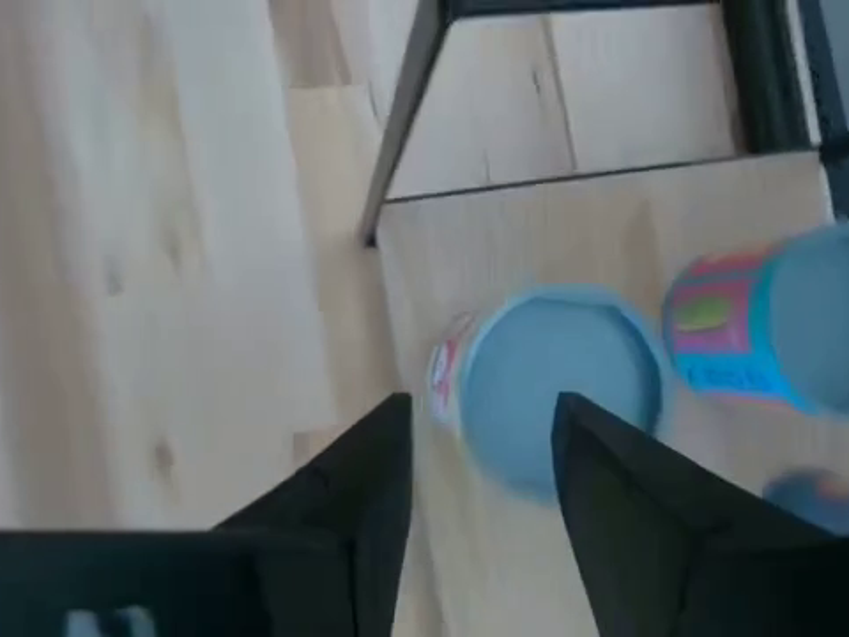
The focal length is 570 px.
1. Would you say the pink-labelled can at (803, 319) is left or right of the gripper?
(a) right
(b) left
a
2. What forward distance along the gripper's pointing direction separates the fingertips from the pink-labelled can at (803, 319)?
(a) 2.9 inches
(b) 5.2 inches
a
